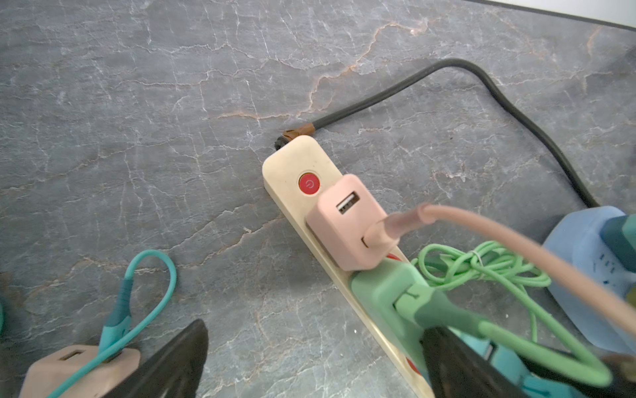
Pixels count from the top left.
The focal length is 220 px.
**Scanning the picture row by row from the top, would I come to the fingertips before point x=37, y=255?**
no

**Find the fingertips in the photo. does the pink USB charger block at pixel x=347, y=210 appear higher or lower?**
higher

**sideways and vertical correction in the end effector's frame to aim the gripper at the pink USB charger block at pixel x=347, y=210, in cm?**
right: 1.5 cm, up: 3.7 cm

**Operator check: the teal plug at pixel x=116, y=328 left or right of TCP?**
left

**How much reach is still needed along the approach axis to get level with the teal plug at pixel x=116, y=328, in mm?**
about 16 mm

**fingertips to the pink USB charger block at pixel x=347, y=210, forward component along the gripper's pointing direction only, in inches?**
about 1.1 in

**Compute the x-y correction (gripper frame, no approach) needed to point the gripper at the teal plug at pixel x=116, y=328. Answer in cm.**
left: 10.8 cm, down: 2.4 cm

